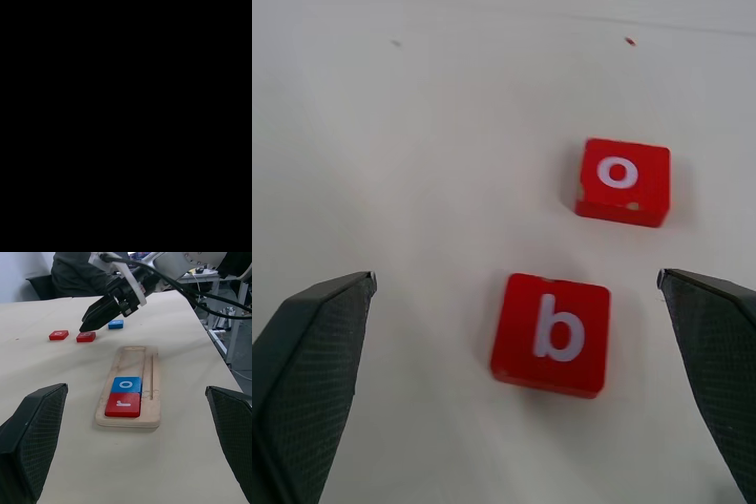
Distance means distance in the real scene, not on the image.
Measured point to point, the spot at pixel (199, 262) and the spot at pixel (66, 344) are 0.233 metres apart.
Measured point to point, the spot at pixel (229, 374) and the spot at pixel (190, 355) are 0.060 metres apart.
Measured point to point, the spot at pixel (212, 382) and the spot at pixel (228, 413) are 0.156 metres apart.
